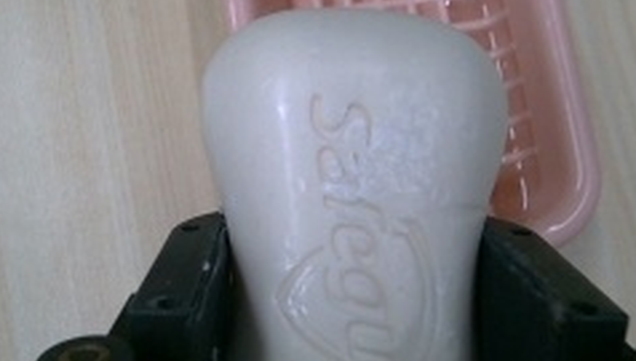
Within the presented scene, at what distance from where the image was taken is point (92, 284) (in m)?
0.163

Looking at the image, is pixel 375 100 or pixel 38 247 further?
pixel 38 247

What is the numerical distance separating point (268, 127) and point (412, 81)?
0.020 meters

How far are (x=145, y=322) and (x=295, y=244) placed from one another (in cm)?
2.1

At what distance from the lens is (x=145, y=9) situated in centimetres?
18.0

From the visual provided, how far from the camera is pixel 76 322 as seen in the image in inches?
6.34

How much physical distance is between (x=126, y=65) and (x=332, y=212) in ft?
0.404

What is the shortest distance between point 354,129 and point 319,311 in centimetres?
2.4

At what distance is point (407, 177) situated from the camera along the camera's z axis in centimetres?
7.8

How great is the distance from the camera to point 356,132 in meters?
0.078

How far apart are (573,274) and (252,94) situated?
0.159 ft

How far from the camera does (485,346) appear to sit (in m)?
0.084

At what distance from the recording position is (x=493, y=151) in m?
0.085

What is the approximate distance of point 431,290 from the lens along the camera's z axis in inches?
3.03

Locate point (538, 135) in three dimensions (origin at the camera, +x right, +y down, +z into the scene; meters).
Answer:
(0.057, -0.012, 0.156)

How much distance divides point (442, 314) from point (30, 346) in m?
0.131

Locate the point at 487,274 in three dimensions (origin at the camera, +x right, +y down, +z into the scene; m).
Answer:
(0.024, 0.014, 0.084)

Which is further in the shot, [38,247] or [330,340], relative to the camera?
[38,247]

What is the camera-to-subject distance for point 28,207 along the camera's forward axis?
16.7cm

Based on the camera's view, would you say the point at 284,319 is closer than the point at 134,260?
Yes

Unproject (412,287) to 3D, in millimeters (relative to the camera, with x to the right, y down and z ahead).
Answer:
(12, 14, 76)
